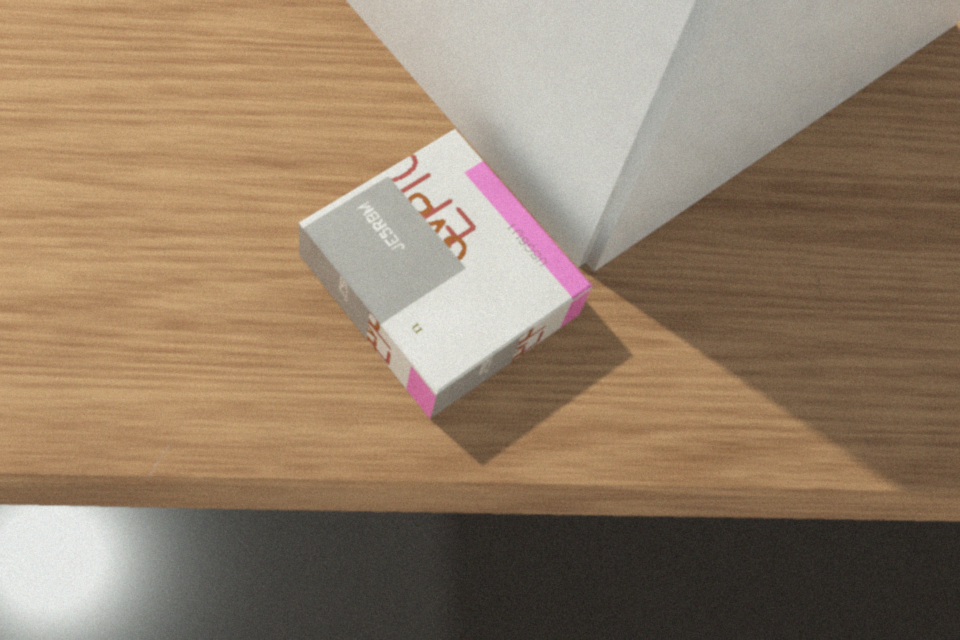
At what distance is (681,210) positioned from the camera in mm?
451

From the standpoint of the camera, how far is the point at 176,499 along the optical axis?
404 mm

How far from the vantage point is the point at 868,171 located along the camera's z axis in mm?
471

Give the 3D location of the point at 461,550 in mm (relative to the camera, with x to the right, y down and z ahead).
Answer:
(-18, 219, 1193)

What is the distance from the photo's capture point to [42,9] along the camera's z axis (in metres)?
0.454

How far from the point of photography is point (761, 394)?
1.399ft

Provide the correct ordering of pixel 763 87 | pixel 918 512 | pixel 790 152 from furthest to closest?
pixel 790 152 → pixel 918 512 → pixel 763 87

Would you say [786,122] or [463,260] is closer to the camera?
[463,260]

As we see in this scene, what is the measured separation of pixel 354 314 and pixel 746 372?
13.5cm

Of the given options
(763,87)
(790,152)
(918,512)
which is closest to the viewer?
(763,87)

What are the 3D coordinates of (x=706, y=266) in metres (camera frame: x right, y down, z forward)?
(0.080, -0.019, 0.445)

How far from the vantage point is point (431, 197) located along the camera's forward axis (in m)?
0.415

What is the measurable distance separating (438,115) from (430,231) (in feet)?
0.216

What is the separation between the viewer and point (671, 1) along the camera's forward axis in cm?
31.6

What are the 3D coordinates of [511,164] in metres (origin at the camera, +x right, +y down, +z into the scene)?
(0.011, -0.054, 0.436)

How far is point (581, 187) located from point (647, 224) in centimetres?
4.0

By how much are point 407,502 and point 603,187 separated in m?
0.121

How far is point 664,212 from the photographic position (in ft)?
1.434

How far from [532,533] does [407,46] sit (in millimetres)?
820

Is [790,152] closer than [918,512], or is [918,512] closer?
[918,512]

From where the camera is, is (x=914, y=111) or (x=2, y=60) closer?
(x=2, y=60)

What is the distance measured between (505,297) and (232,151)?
0.114 m

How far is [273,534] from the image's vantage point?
1176 millimetres
